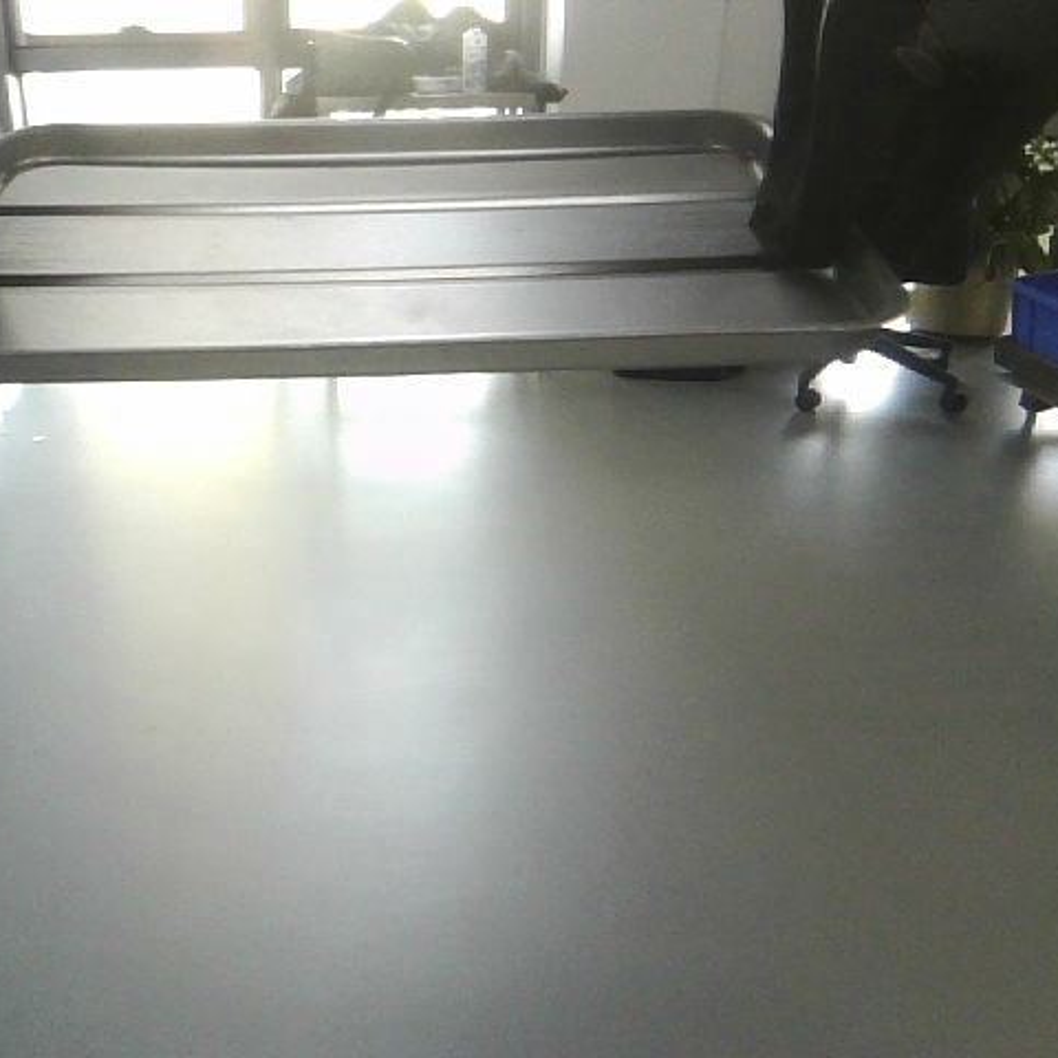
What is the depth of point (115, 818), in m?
1.46
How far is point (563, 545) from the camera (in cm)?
216.8
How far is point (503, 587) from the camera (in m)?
2.00
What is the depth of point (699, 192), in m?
0.30
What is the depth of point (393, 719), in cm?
165.3
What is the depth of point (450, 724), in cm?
161.1
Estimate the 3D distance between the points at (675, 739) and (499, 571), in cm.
54.9
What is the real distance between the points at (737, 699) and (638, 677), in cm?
15.3
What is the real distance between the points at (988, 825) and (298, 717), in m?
0.95
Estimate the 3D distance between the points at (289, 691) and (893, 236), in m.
1.56
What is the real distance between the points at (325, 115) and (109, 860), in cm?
121.1
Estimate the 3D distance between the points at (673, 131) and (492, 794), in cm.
124.8
